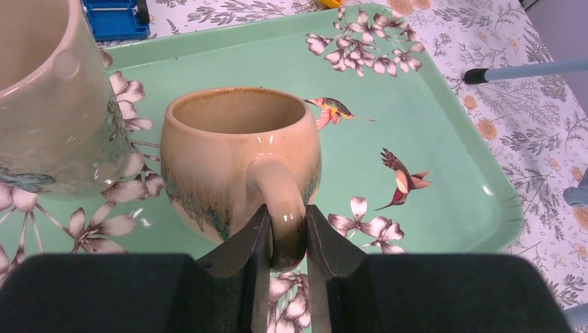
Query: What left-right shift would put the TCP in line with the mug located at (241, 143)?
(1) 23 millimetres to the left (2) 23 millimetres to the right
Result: (1) 23 millimetres to the left
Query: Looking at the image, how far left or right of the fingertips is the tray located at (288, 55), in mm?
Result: 5 millimetres to the left
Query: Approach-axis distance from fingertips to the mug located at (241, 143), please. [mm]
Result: 18 millimetres
